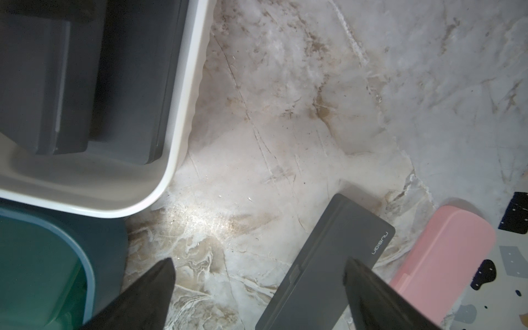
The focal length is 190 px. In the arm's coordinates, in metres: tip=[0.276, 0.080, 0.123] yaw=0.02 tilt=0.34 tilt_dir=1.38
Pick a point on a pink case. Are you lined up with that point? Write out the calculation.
Pink case: at (455, 242)
Where the gripper would land: (254, 198)
Error right in the picture ≈ 0.238 m
Error up in the picture ≈ -0.050 m
Picture right, in the arm's axes = (cos(yaw), sin(yaw)) = (cos(0.02), sin(0.02)) = (1.000, 0.020)
Picture up, in the arm's axes = (-sin(yaw), cos(yaw)) = (-0.020, 1.000)
Move = error right * picture right + error up * picture up = 0.238 * (1.000, 0.020) + (-0.050) * (-0.020, 1.000) = (0.239, -0.045) m
Target = tip + move = (0.276, 0.080) + (0.239, -0.045) = (0.515, 0.035) m
Distance to move = sqrt(0.239^2 + (-0.045)^2) = 0.243 m
Lined up (within 0.02 m)? 0.243 >= 0.02, so no
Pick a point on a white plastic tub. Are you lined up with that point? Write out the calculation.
White plastic tub: at (46, 186)
Where the gripper would land: (254, 198)
Error right in the picture ≈ -0.162 m
Error up in the picture ≈ 0.027 m
Picture right, in the arm's axes = (cos(yaw), sin(yaw)) = (cos(0.02), sin(0.02)) = (1.000, 0.020)
Picture up, in the arm's axes = (-sin(yaw), cos(yaw)) = (-0.020, 1.000)
Move = error right * picture right + error up * picture up = -0.162 * (1.000, 0.020) + 0.027 * (-0.020, 1.000) = (-0.163, 0.024) m
Target = tip + move = (0.276, 0.080) + (-0.163, 0.024) = (0.113, 0.104) m
Distance to move = sqrt((-0.163)^2 + 0.024^2) = 0.165 m
Lined up (within 0.02 m)? 0.165 >= 0.02, so no
